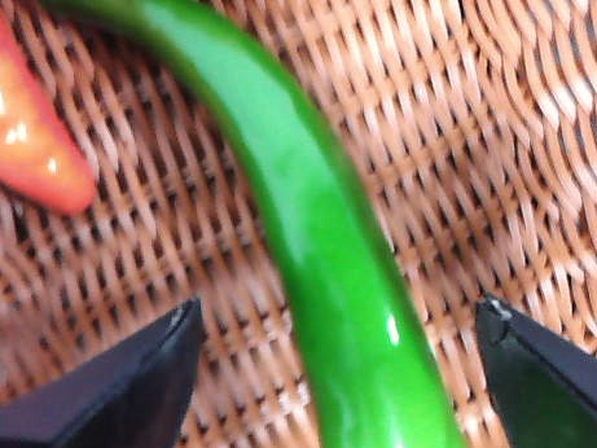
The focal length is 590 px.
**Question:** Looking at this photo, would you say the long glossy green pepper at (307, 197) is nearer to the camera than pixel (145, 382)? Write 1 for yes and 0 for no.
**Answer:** 0

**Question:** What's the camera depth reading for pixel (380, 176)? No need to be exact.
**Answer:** The depth is 16 cm.

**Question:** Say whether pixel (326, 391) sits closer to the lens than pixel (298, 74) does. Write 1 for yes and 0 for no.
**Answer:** 1

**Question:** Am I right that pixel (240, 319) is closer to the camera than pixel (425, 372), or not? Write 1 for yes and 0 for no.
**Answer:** 0

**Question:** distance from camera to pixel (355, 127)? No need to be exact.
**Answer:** The camera is 16 cm from pixel (355, 127).

